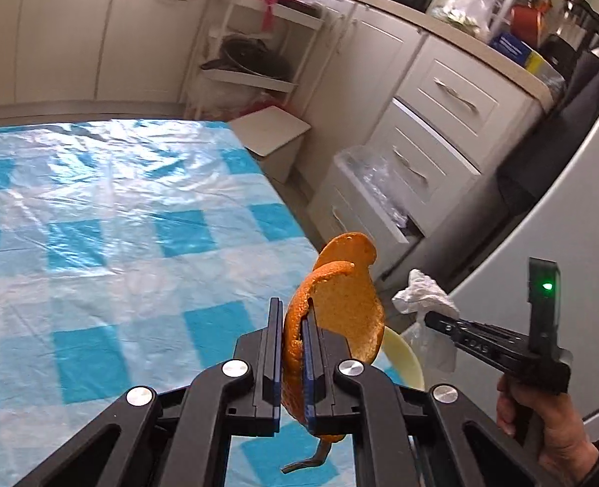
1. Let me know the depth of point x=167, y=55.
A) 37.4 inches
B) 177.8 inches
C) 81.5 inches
A
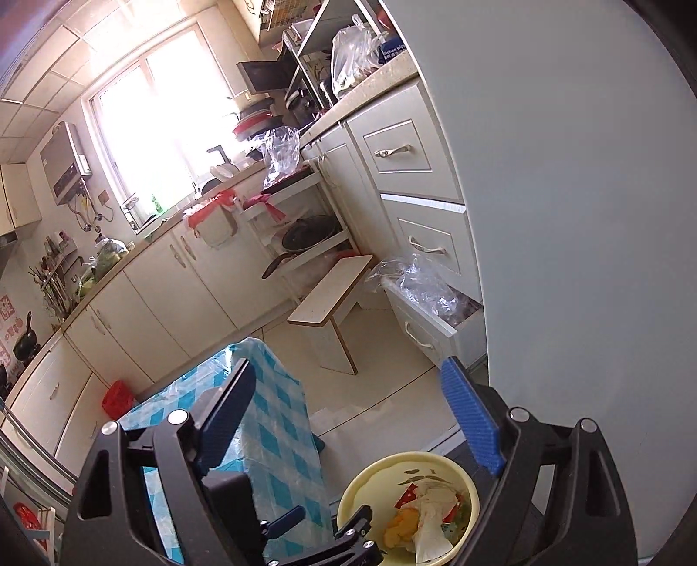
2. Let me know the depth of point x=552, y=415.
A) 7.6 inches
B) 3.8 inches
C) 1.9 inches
A
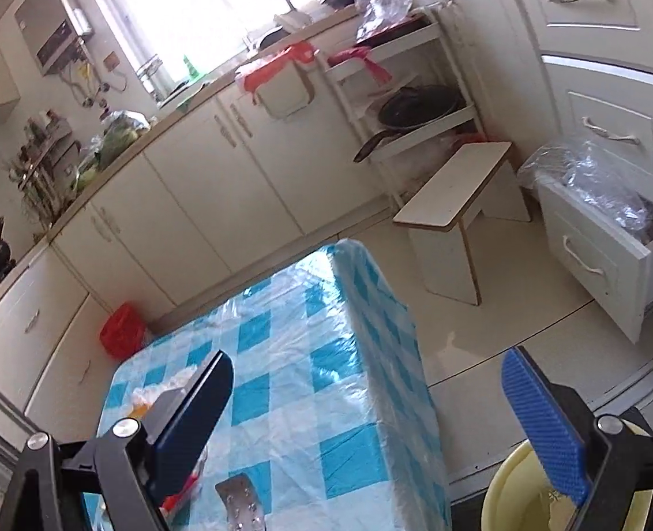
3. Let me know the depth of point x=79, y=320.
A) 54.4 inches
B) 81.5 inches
A
